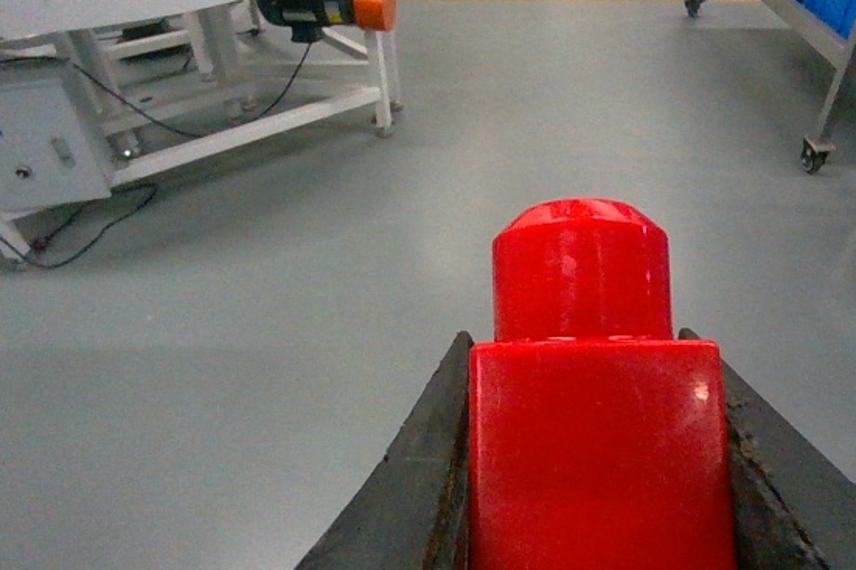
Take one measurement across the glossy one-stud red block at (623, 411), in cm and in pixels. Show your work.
Real span: about 3.1 cm
Opposite edges: (471, 411), (723, 411)
Apparent span = 723 - 471 = 252 px
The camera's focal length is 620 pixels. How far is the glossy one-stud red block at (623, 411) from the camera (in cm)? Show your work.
Distance = focal length * real span / apparent span = 620 * 3.1 / 252 = 7.6 cm
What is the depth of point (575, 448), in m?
0.074
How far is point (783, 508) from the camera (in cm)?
6.8
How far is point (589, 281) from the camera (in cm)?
8.1
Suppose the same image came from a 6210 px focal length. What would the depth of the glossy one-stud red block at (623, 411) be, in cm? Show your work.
Distance = focal length * real span / apparent span = 6210 * 3.1 / 252 = 76.4 cm
